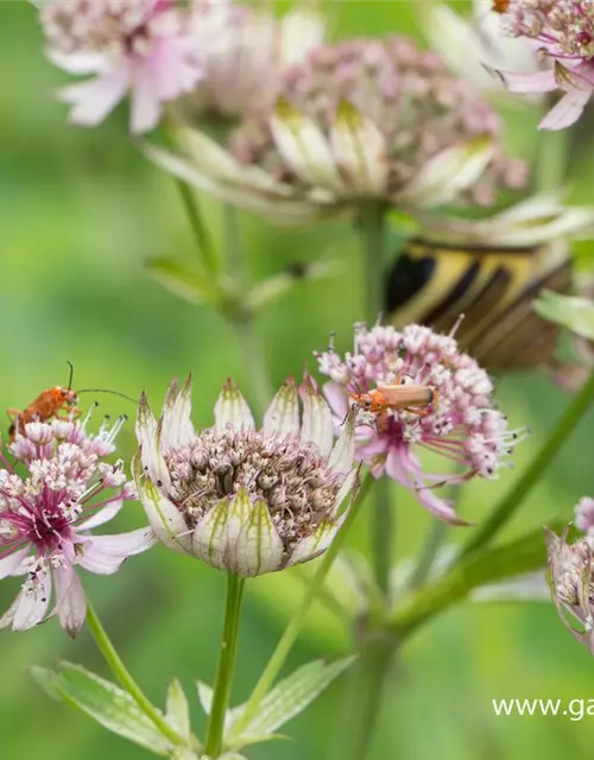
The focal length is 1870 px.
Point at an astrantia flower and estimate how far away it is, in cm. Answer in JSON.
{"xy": [353, 137], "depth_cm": 20.8}
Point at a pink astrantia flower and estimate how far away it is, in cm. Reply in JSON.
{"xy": [441, 419], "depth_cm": 17.6}
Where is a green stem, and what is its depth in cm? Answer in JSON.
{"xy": [374, 314], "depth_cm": 21.7}
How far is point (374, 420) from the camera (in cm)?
17.5
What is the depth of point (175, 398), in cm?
17.2
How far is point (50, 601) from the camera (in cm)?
16.9
